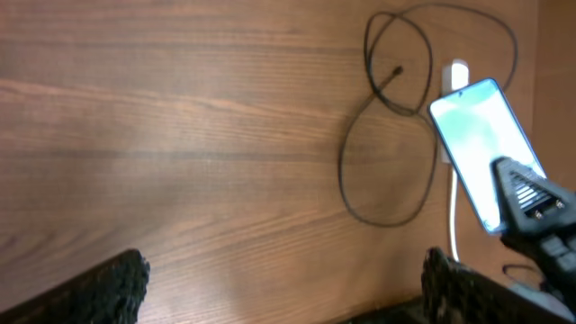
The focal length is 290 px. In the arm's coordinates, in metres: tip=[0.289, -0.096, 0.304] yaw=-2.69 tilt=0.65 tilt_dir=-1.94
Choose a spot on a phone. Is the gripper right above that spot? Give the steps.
Phone: pixel (477, 124)
Going straight down, the gripper lands at: (166, 181)
Gap right in the picture ≈ 0.290 m
Gap up in the picture ≈ 0.071 m
Picture right, in the arm's axes = (cos(yaw), sin(yaw)) = (cos(-2.69), sin(-2.69)) = (-0.900, -0.436)
Picture up, in the arm's axes = (-sin(yaw), cos(yaw)) = (0.436, -0.900)
Move = gap right * picture right + gap up * picture up = 0.290 * (-0.900, -0.436) + 0.071 * (0.436, -0.900) = (-0.230, -0.190) m
Target = tip + move = (0.289, -0.096) + (-0.230, -0.190) = (0.059, -0.286) m
Distance to move = sqrt((-0.230)^2 + (-0.190)^2) = 0.298 m
Lined up (within 0.02 m)? 0.298 >= 0.02, so no
